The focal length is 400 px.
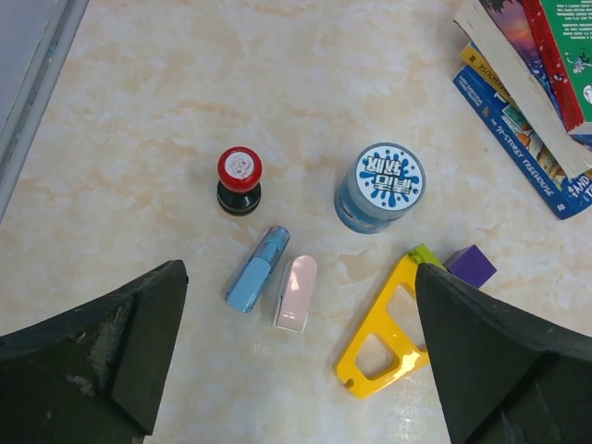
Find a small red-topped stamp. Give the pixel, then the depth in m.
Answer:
(239, 180), 0.312 m

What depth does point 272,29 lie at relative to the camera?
445mm

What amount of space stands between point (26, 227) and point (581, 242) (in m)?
0.550

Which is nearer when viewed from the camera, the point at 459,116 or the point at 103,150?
the point at 103,150

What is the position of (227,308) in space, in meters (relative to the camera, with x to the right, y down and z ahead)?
(-0.061, 0.077, 0.355)

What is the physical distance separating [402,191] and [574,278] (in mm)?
232

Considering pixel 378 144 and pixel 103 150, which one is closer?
pixel 378 144

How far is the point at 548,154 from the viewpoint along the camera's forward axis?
416 mm

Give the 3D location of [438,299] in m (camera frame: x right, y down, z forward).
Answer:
(0.044, 0.024, 0.122)

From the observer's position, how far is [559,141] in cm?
38.4

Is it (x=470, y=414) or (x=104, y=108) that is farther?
(x=104, y=108)

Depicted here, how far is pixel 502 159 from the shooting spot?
1.439 feet

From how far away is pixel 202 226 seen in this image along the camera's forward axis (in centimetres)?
37.2

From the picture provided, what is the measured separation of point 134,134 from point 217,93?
0.093 meters

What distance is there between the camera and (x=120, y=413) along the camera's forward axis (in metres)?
0.097

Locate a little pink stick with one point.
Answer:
[297,294]

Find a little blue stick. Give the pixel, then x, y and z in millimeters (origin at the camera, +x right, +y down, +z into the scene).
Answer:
[257, 270], at (-34, 43, 352)

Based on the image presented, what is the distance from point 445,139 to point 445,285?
35.6cm

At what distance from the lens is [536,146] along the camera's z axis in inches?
16.46

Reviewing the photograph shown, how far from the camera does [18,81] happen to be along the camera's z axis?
0.406 m
